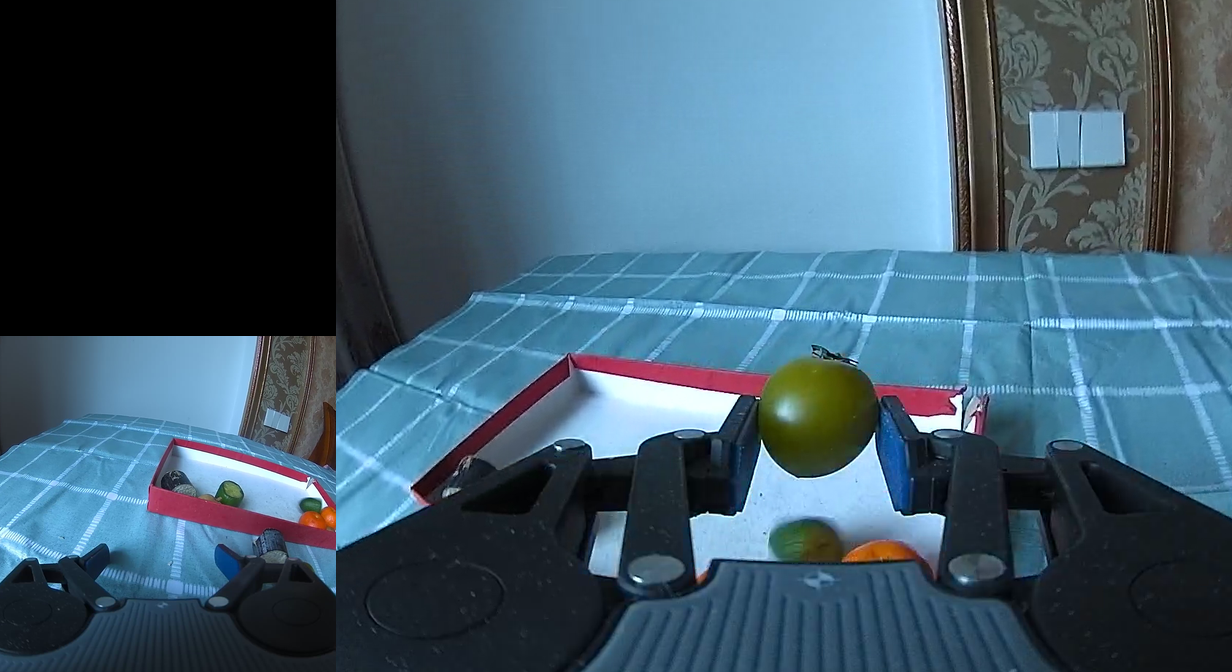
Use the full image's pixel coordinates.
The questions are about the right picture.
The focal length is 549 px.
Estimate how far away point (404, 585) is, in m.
0.042
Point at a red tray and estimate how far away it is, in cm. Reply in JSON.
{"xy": [677, 373], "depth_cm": 38.1}
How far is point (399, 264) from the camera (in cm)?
93.8
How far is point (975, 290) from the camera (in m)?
0.529
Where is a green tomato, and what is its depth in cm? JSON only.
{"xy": [818, 416], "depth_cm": 12.4}
